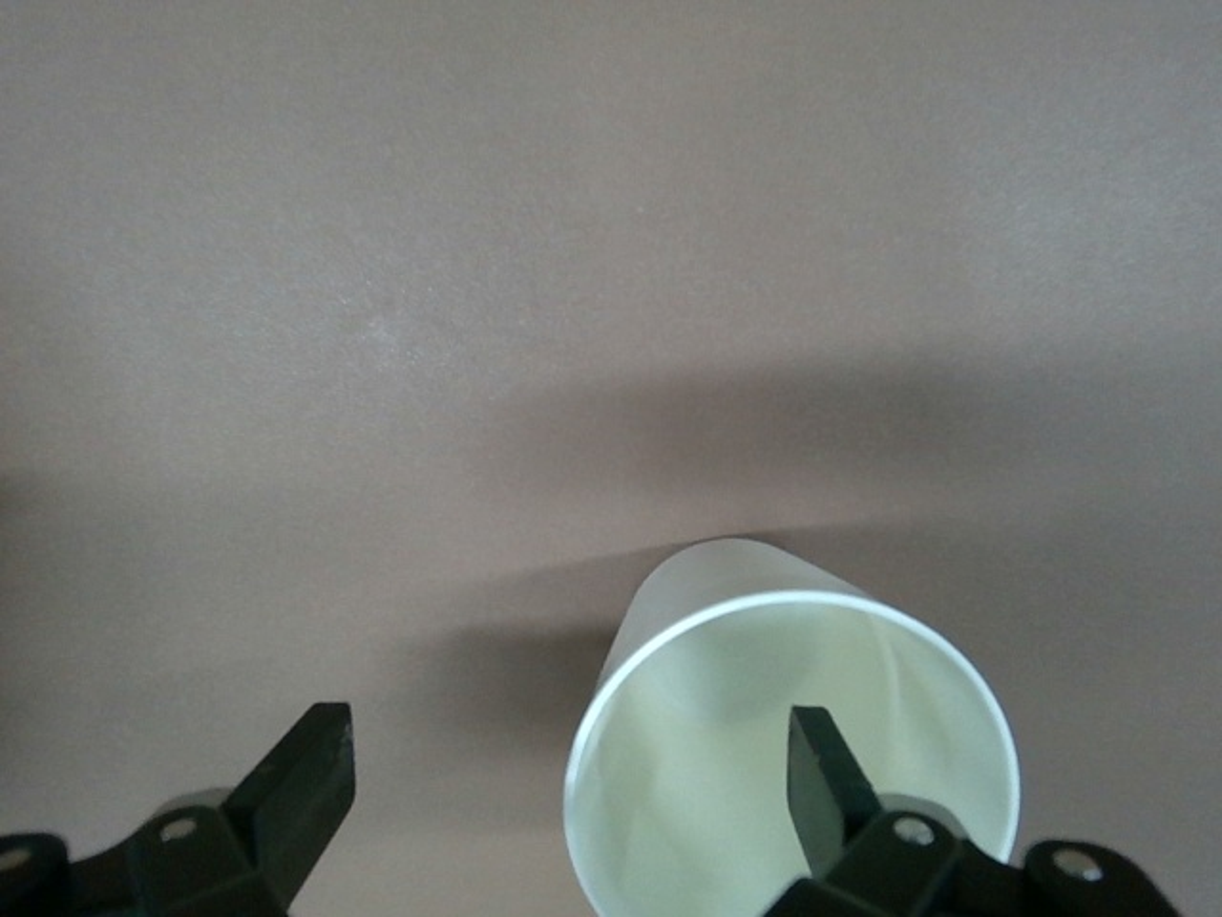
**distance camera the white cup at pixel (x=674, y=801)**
Roughly 179 millimetres

